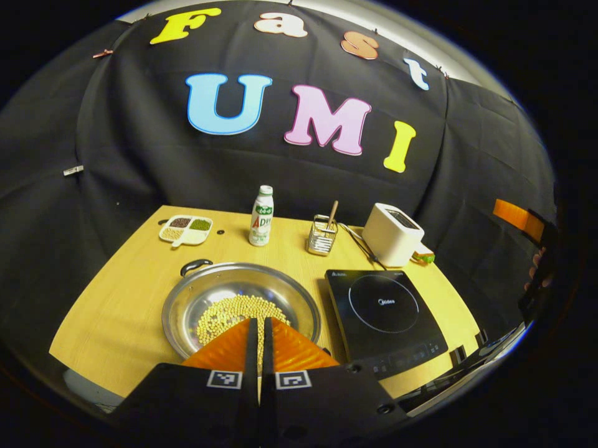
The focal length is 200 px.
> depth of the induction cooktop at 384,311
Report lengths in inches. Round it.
roughly 15 in
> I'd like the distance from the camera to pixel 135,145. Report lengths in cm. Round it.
roughly 51 cm
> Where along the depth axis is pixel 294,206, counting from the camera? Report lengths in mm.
roughly 841 mm
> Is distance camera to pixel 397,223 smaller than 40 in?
yep
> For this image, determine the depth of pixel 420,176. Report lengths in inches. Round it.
roughly 37 in
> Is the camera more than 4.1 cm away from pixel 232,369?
yep
